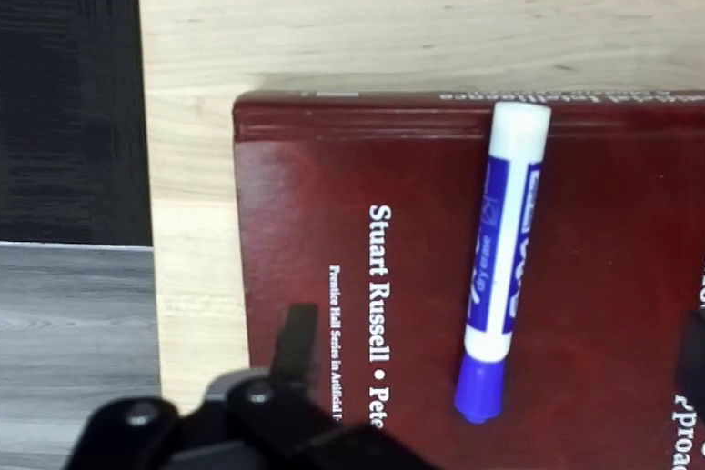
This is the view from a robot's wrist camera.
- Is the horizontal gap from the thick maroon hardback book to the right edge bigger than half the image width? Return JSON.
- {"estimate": "no"}
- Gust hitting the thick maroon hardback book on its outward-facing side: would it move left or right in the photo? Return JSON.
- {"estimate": "left"}
